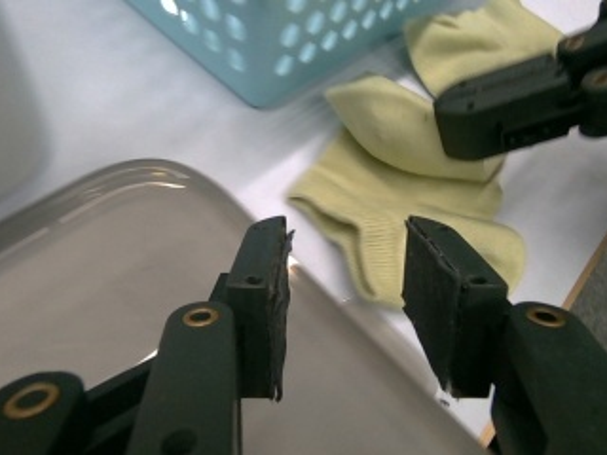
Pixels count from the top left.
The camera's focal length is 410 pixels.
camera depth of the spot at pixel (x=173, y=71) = 7.7 inches
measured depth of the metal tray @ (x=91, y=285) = 5.5 inches
